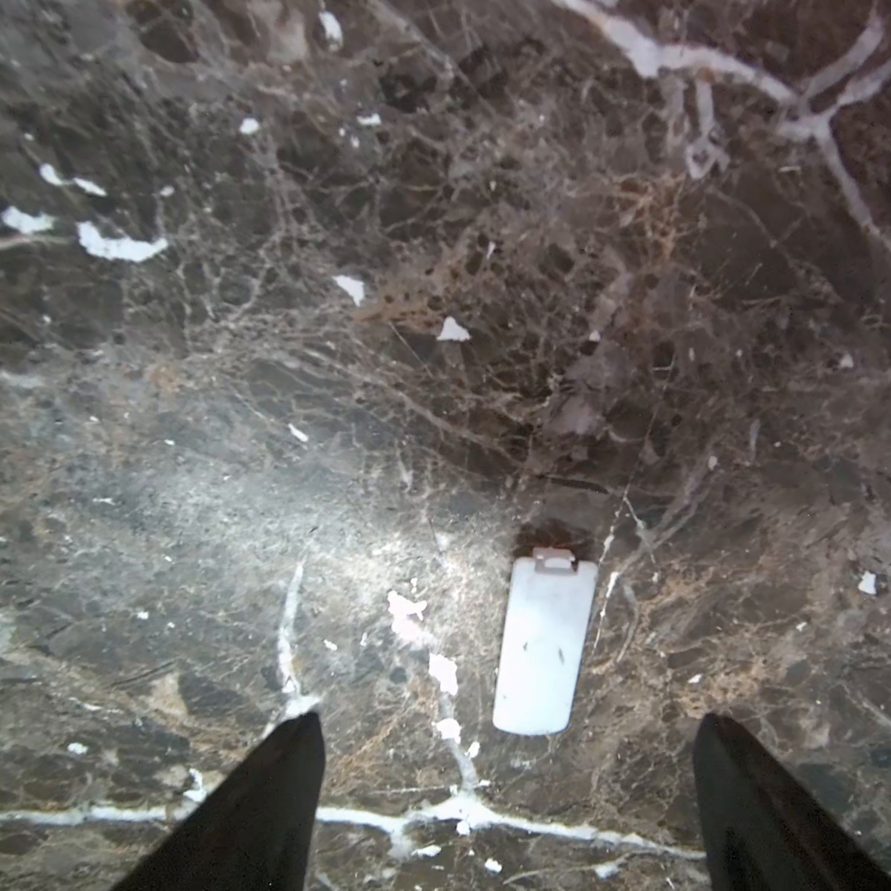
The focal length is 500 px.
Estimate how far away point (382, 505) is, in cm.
14.6
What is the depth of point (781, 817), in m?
0.066
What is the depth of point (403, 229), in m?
0.129
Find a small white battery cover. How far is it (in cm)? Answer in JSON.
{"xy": [553, 583], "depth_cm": 14.4}
